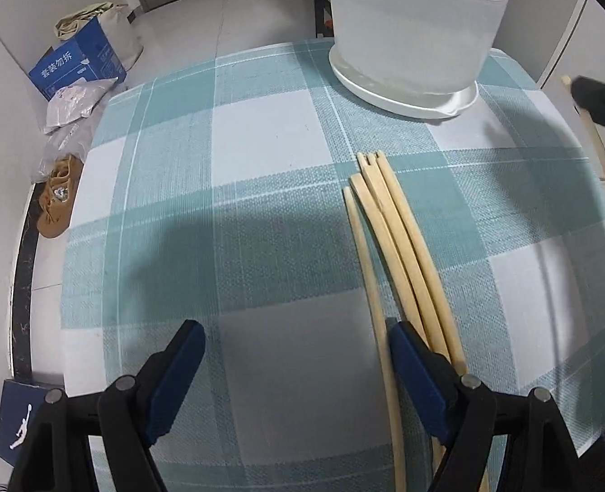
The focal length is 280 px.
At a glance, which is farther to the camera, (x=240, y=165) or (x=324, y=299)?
(x=240, y=165)

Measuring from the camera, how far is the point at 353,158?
15.4 centimetres

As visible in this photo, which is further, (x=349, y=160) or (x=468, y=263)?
(x=349, y=160)

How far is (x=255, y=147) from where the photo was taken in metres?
0.161

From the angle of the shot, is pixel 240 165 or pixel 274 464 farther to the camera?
pixel 240 165

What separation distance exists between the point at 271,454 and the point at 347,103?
209 millimetres

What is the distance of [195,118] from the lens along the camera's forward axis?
17.5 centimetres

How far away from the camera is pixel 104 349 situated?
0.118 meters

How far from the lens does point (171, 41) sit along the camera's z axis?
3.278 feet

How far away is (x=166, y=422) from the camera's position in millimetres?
65

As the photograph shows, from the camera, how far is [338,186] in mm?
147

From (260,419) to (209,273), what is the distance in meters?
0.075

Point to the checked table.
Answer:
(260,146)

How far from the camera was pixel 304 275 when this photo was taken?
130 millimetres

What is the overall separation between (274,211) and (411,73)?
0.112m

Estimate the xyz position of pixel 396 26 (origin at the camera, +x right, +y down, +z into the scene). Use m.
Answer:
(0.047, -0.110, 0.101)

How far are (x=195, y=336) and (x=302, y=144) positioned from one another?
0.397 ft

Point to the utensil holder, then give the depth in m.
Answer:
(414,28), 0.097 m

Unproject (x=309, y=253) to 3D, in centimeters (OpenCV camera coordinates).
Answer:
(0.3, 0.4, 13.4)
